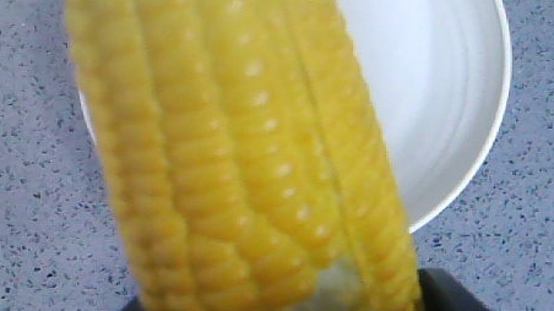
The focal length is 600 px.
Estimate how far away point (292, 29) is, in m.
0.086
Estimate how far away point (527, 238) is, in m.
0.280
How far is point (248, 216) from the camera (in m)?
0.083
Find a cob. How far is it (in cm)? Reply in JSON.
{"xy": [259, 214], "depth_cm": 8.3}
